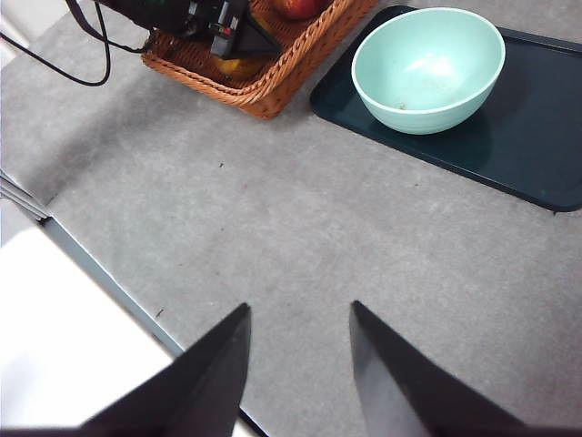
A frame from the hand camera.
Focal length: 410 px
Keeping the gripper fixed, to line up with it the dark tray located at <518, 146> would have to be pushed in this view to the left.
the on-screen vertical direction for getting the dark tray located at <518, 146> to the bowl located at <427, 67> is up
Side of the gripper the bowl located at <427, 67> is on (as seen in the image): right
